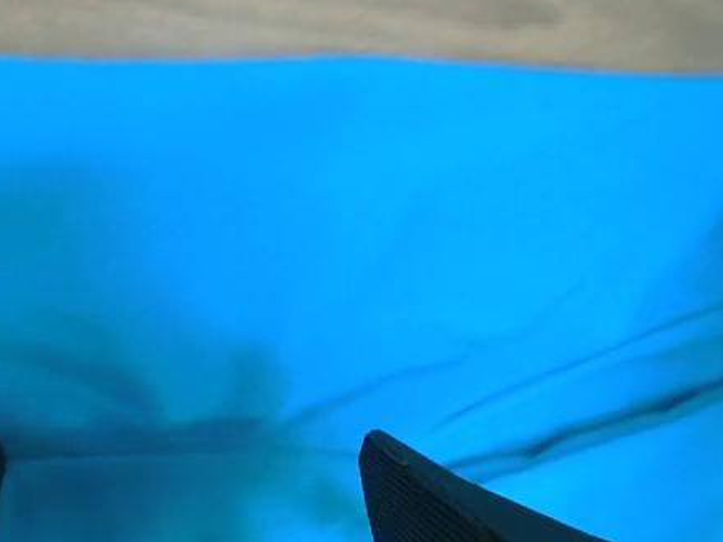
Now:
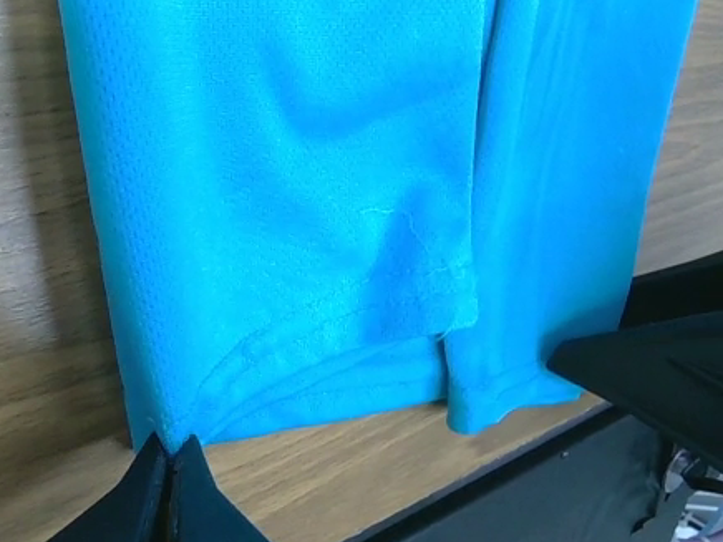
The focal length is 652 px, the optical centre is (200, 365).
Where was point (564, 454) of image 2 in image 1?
out of view
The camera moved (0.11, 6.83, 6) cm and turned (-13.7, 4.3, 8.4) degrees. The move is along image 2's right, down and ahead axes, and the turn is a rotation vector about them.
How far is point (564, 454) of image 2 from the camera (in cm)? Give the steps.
Match in image 1: out of view, so can't triangulate
Depth by eye: about 29.7 cm
